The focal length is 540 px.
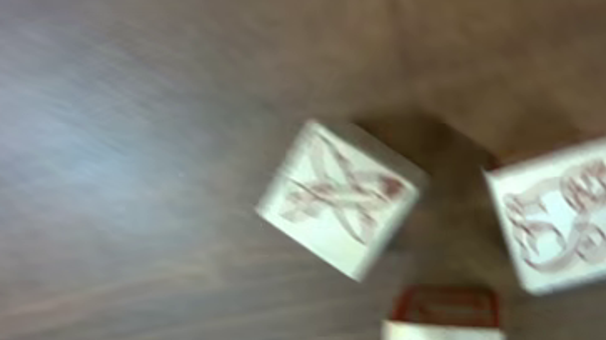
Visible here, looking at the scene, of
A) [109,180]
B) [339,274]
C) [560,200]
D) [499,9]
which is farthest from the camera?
[109,180]

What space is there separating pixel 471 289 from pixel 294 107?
0.252ft

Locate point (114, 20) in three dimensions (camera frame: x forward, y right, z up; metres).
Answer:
(0.182, -0.057, 0.046)

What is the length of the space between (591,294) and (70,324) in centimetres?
17.5

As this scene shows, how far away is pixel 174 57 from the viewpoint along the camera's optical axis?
0.583 ft

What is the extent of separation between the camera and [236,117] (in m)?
0.173

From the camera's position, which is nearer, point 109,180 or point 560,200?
point 560,200

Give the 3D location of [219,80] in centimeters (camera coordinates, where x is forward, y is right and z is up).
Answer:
(17.4, -2.5, 2.7)

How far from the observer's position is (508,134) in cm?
14.9

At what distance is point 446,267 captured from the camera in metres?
0.158

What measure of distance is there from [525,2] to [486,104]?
0.029 metres

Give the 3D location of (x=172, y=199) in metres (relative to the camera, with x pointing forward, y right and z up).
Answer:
(0.183, -0.041, -0.010)

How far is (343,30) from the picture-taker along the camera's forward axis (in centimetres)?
16.0

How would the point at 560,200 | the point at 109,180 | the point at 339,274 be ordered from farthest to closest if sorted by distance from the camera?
the point at 109,180 > the point at 339,274 > the point at 560,200

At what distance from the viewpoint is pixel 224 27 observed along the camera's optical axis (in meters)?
0.171

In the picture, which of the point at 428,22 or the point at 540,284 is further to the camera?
the point at 428,22

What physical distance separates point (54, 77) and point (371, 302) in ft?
0.413

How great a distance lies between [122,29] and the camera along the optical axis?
182mm

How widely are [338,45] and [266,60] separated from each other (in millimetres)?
23

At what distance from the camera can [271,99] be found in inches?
6.67

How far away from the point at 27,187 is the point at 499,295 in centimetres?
16.1

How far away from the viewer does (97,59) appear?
18.6cm

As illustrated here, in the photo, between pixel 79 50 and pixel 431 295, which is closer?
pixel 431 295
